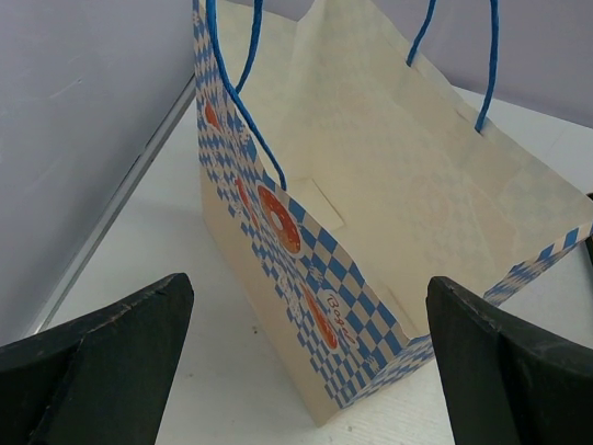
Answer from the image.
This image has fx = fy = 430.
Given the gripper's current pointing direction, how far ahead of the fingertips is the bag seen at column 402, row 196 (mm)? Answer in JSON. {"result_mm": 206}
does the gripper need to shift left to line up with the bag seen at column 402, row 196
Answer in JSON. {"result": false}
